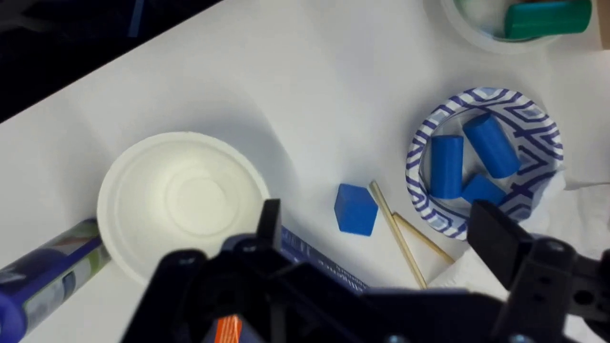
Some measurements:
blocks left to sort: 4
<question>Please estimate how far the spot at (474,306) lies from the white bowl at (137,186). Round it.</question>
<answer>~32 cm</answer>
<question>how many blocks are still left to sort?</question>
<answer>There are 4 blocks left to sort.</answer>
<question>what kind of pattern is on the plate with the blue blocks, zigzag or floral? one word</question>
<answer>Zigzag</answer>
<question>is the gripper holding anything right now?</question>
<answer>No, the gripper's jaws are open with nothing held between them.</answer>
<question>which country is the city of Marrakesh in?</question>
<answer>Morocco</answer>
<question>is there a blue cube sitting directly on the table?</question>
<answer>Yes, near the wooden sticks</answer>
